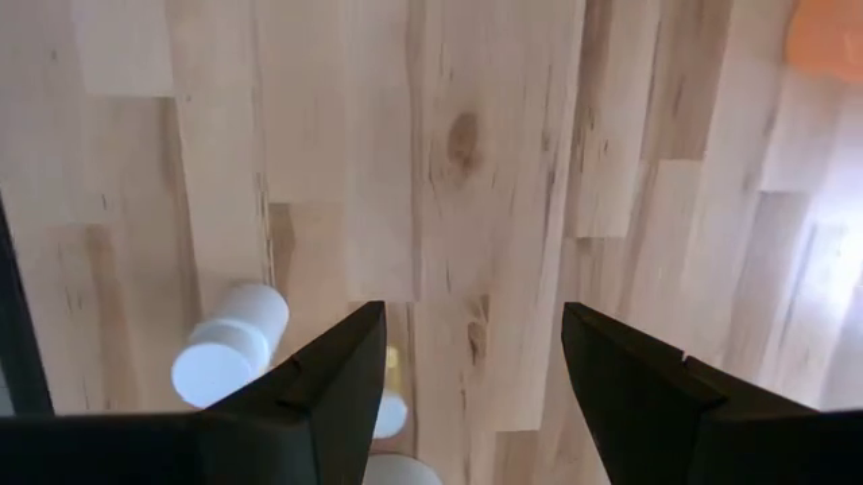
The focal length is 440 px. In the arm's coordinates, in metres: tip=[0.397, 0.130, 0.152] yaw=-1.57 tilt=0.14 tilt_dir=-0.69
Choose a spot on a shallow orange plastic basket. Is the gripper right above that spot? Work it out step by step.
Shallow orange plastic basket: pixel (825, 33)
Where the gripper would land: (434, 209)
Offset right in the picture ≈ 0.235 m
Offset up in the picture ≈ 0.104 m
Picture right, in the arm's axes = (cos(yaw), sin(yaw)) = (cos(-1.57), sin(-1.57)) = (0.001, -1.000)
Picture up, in the arm's axes = (-sin(yaw), cos(yaw)) = (1.000, 0.001)
Move = offset right × picture right + offset up × picture up = 0.235 × (0.001, -1.000) + 0.104 × (1.000, 0.001) = (0.104, -0.235) m
Target = tip + move = (0.397, 0.130) + (0.104, -0.235) = (0.501, -0.105) m
Distance to move = √(0.104² + (-0.235)²) = 0.257 m
Lined up (within 0.02 m)? 0.257 ≥ 0.02, so no
